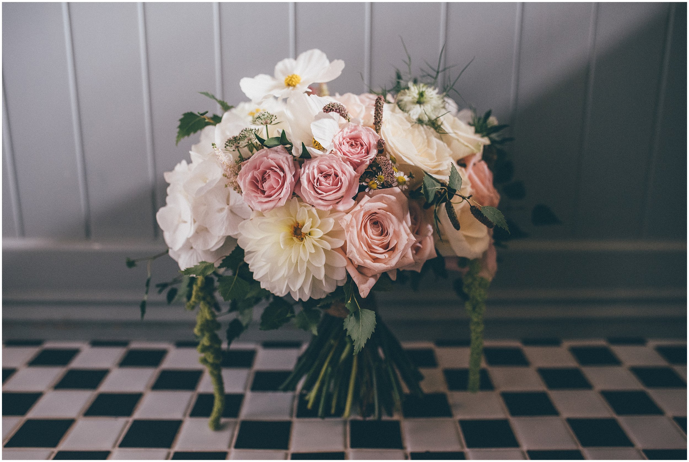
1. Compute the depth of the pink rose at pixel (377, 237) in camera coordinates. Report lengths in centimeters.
54.2 centimeters
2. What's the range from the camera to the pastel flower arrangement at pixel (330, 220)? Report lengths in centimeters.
54.6 centimeters
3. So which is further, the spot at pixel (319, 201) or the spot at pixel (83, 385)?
The spot at pixel (83, 385)
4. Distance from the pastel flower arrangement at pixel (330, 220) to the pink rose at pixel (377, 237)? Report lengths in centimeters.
4.4 centimeters
